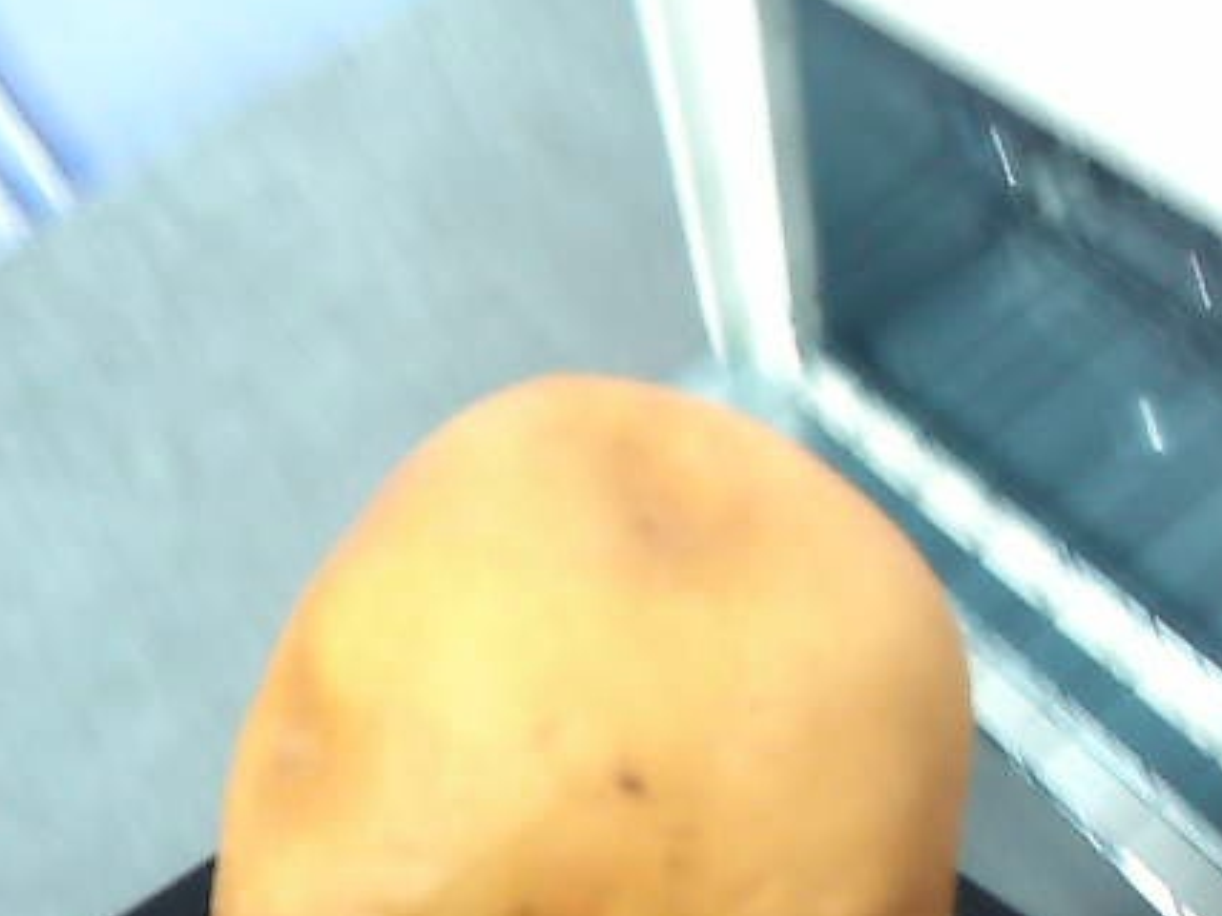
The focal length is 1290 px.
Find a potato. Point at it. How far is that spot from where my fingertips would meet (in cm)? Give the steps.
Where the fingertips would meet: pixel (588, 860), depth ~ 13.4 cm
Potato: pixel (582, 908), depth ~ 8.2 cm
Forward = object depth - fingertip depth = 8.2 - 13.4 = -5.2 cm
Right of the fingertips ~ 0.0 cm
Down from the fingertips ~ -0.7 cm
Total distance = sqrt(forward**2 + right**2 + down**2) = sqrt((-5.2)**2 + 0.0**2 + (-0.7)**2) = 5.2 cm
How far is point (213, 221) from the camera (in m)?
0.547
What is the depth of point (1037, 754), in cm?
36.5
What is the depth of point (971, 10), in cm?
20.1
